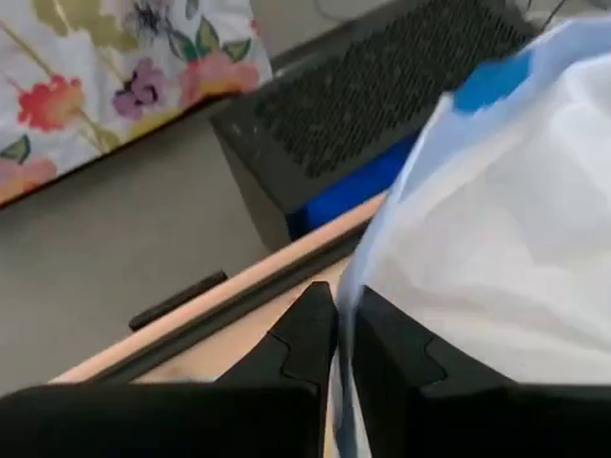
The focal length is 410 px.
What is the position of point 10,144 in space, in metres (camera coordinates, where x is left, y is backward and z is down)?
(0.715, -0.992, -0.205)

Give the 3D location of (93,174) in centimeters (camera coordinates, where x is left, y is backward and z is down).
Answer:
(68.3, -132.3, -17.4)

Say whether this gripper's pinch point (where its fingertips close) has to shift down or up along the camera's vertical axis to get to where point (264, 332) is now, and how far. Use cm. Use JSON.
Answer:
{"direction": "down", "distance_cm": 8.5}

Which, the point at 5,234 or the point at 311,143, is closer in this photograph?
the point at 311,143

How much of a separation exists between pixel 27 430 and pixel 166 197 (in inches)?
51.87

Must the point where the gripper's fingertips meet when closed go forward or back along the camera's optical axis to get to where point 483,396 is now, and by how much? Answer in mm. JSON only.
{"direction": "back", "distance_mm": 66}

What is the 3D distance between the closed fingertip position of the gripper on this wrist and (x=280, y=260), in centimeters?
32.4

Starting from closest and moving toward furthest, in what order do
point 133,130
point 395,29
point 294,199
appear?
point 294,199 < point 395,29 < point 133,130

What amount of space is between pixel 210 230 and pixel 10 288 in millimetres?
607

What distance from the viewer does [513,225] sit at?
0.17m

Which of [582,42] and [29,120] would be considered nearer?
[582,42]

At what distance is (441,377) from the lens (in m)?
0.06

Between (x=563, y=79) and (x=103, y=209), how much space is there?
133.5cm

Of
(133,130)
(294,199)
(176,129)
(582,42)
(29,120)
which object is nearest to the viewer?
(582,42)

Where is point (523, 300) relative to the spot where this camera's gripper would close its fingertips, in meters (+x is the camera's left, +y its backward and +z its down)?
(-0.075, -0.051, 0.008)

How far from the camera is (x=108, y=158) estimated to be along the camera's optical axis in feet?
4.42

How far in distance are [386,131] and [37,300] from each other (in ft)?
3.60

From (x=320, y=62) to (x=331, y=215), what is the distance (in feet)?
0.95

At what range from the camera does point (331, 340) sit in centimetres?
7.8

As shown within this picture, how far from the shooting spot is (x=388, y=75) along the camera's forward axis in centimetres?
73.7

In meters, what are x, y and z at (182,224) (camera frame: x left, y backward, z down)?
(0.371, -1.246, -0.013)

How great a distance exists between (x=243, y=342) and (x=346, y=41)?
60.7cm

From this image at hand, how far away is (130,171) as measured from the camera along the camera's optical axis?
4.339ft

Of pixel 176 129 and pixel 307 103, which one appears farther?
pixel 176 129

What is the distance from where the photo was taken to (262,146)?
0.69 m

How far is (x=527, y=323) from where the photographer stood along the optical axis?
0.16m

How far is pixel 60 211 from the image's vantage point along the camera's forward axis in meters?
1.28
